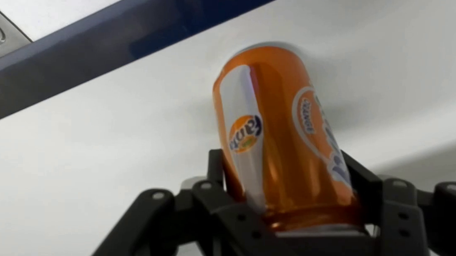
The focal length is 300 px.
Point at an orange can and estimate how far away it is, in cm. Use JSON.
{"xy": [287, 175], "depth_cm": 12.5}
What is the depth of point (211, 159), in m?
0.15
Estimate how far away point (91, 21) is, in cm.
20.5
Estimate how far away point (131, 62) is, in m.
0.16
